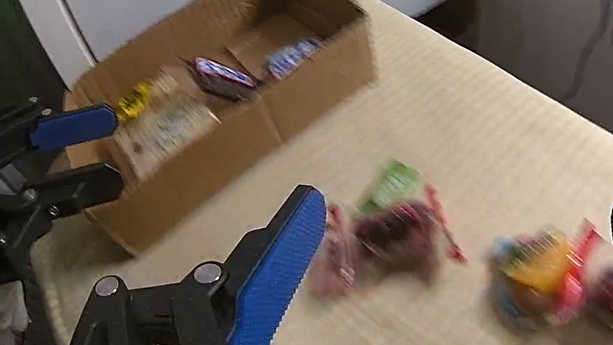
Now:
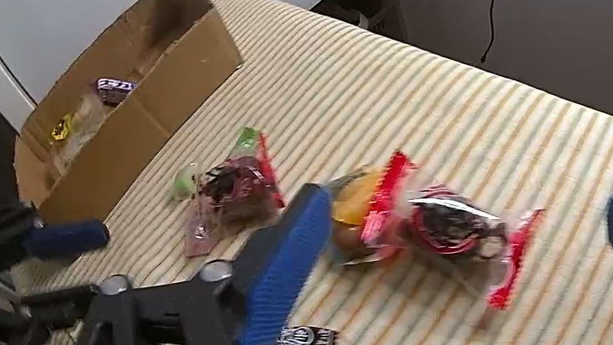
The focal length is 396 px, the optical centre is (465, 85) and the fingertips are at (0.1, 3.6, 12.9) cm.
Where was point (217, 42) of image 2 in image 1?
[359, 55]
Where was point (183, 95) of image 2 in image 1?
[311, 106]
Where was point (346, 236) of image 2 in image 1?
[533, 298]
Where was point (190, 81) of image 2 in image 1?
[322, 93]
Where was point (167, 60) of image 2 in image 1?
[309, 66]
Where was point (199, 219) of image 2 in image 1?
[338, 258]
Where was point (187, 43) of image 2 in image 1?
[333, 51]
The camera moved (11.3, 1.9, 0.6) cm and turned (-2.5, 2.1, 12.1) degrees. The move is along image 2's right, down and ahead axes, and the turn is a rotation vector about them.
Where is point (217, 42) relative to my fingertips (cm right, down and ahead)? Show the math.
Match in image 1: (359, 55)
Lens distortion: too large to triangulate
Estimated depth ≈ 28.3 cm
Right of the camera ≈ -20.7 cm
Down from the camera ≈ -3.5 cm
Offset = (right, down, depth) - fingertips = (-20.7, -3.5, 28.3) - (0.1, 3.6, 12.9) = (-20.8, -7.1, 15.4) cm
If I closed now, would that point be between the fingertips? no
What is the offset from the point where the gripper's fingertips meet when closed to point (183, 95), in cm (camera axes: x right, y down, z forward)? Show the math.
Match in image 1: (311, 106)
Lens distortion: too large to triangulate
Estimated depth ≈ 26.4 cm
Right of the camera ≈ -23.1 cm
Down from the camera ≈ 0.8 cm
Offset = (right, down, depth) - fingertips = (-23.1, 0.8, 26.4) - (0.1, 3.6, 12.9) = (-23.2, -2.8, 13.5) cm
If I closed now, would that point be between the fingertips? no
